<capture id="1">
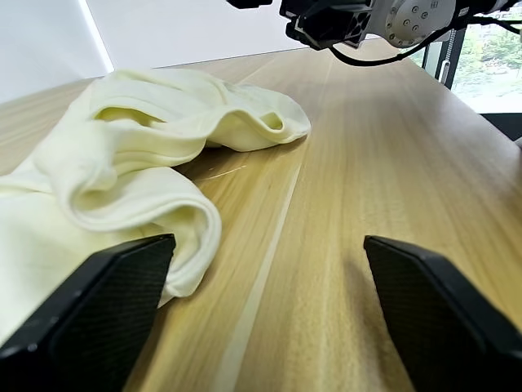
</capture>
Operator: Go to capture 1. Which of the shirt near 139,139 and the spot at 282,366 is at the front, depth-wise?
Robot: The spot at 282,366.
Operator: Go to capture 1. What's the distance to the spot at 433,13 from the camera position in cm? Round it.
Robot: 24 cm.
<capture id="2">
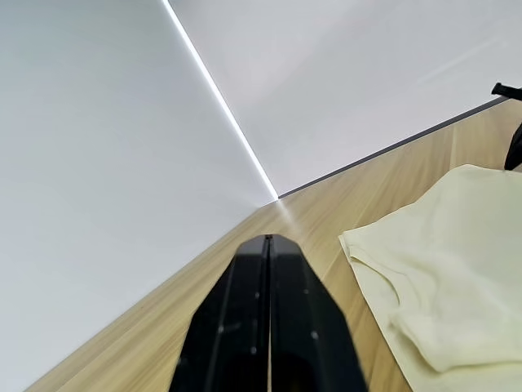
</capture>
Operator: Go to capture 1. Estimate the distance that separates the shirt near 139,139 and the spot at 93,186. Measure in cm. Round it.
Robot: 4 cm.
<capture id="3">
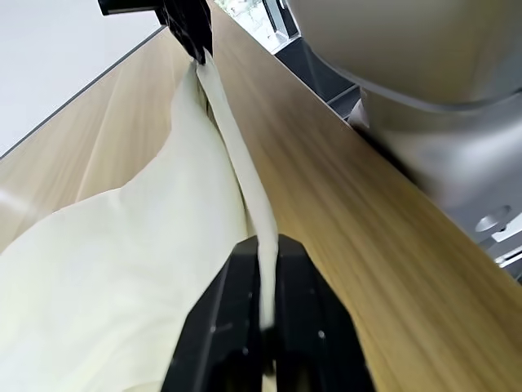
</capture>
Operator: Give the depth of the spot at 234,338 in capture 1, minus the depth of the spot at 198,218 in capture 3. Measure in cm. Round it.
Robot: -6 cm.
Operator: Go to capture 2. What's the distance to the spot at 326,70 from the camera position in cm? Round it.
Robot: 70 cm.
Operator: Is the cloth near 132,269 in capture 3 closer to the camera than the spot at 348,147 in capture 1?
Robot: Yes.
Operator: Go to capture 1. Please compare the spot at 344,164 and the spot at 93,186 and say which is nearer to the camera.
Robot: The spot at 93,186.
